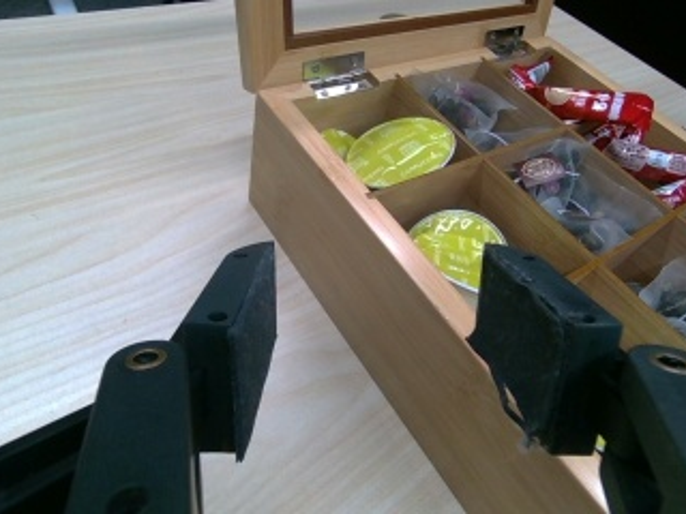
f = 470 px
Point [318, 200] — depth (cm)?
20.6 cm.
Point [541, 251] — depth (cm)?
21.0 cm.
Point [230, 219] — depth (cm)?
26.4 cm.
